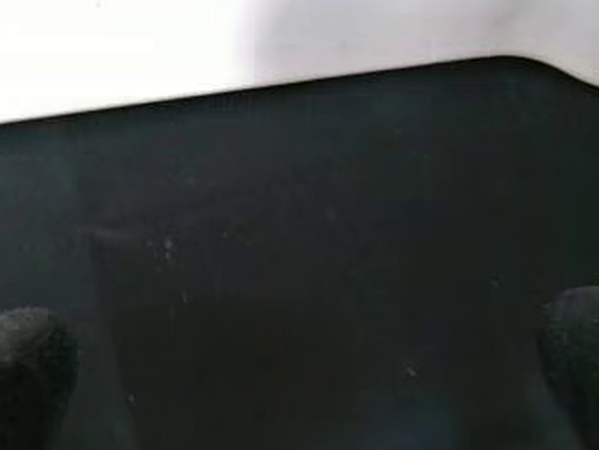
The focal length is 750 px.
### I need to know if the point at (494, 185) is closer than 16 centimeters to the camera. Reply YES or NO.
NO

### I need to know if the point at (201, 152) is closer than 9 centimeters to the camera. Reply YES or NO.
NO

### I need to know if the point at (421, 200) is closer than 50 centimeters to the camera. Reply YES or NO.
YES

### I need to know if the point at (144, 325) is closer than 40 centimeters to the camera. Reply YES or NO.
YES

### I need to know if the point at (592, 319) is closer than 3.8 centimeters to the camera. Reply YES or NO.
NO

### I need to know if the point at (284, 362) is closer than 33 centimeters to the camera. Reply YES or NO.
YES

